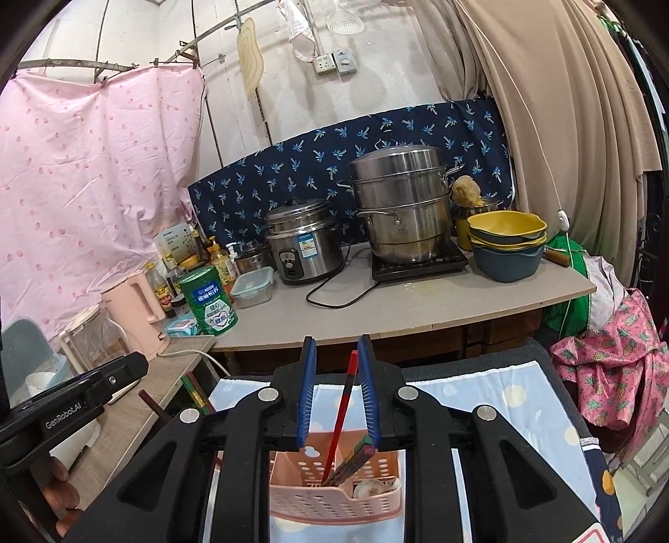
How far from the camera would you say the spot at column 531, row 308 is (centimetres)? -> 47.0 centimetres
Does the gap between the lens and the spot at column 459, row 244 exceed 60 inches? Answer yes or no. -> No
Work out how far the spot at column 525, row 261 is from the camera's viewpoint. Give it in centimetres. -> 52.0 centimetres
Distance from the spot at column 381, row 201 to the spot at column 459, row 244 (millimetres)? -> 367 millimetres
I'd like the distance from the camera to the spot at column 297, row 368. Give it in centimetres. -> 9.7 centimetres
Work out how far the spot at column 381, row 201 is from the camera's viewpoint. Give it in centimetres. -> 65.5 centimetres
